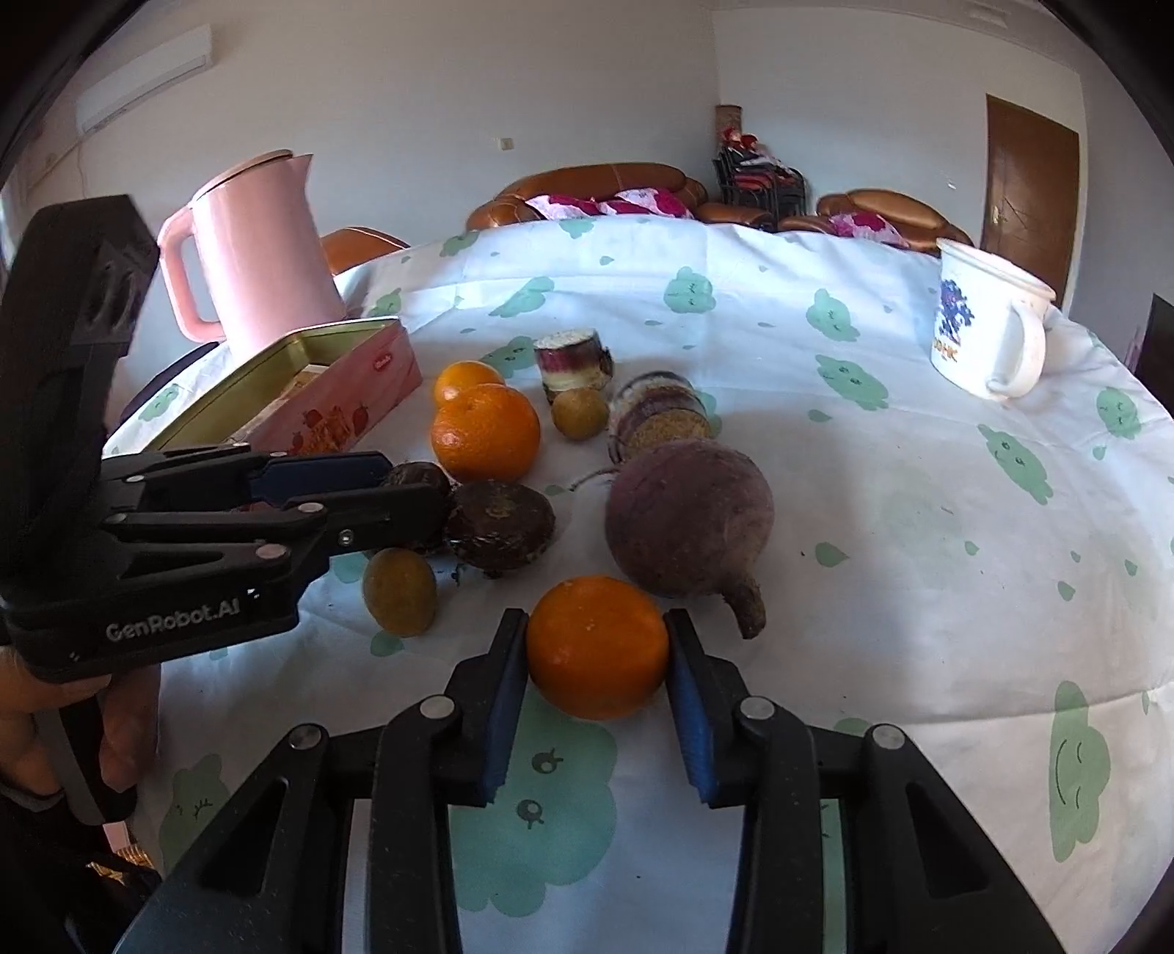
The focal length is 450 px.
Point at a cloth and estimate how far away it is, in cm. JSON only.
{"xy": [963, 571], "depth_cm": 13.0}
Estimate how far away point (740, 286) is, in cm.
33.5
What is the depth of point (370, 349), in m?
0.230
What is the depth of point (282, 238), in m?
0.296
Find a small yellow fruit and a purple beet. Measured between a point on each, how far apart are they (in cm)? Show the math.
Small yellow fruit: at (397, 581), depth ≈ 13.1 cm
Purple beet: at (690, 508), depth ≈ 11.4 cm
Offset across the image ≈ 8.9 cm
Depth offset = 13.1 - 11.4 = 1.7 cm
Straight-line distance = sqrt(offset across the image^2 + depth offset^2) = sqrt(8.9^2 + 1.7^2) = 9.1 cm
